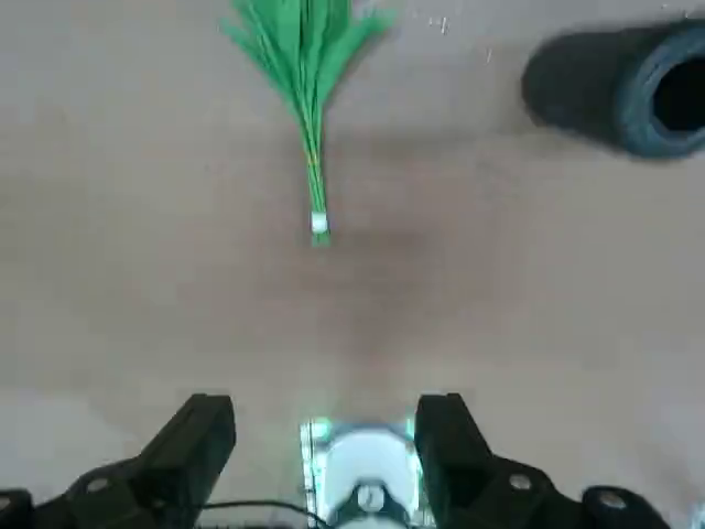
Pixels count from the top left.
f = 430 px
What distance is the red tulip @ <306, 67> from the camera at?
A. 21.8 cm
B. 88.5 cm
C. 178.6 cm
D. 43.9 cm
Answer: D.
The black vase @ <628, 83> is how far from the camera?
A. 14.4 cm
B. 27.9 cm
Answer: B.
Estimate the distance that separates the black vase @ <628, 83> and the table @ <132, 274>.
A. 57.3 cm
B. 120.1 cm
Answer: A.
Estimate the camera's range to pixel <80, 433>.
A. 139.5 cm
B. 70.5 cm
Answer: B.
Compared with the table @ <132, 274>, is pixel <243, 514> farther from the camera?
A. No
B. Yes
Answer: B.
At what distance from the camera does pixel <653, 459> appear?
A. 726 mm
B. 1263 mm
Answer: A.
